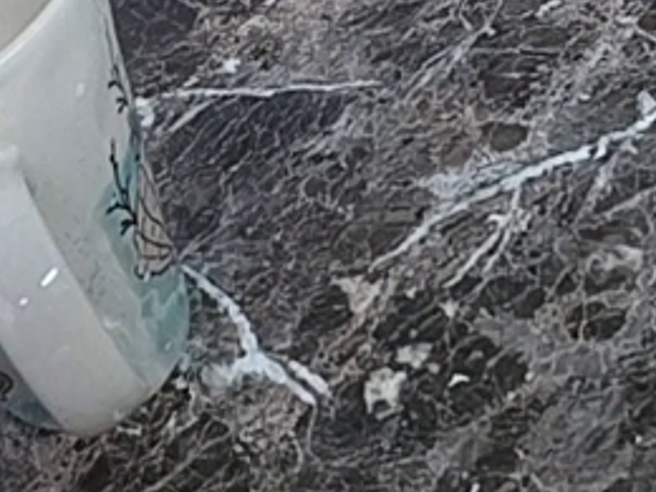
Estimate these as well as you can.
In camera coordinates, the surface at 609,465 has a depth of 0.233 meters.
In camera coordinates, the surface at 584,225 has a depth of 0.285 meters.
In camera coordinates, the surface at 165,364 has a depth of 0.261 meters.
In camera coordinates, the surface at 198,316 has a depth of 0.281 meters.
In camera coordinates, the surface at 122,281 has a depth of 0.219 meters.
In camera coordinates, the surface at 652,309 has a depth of 0.262 meters.
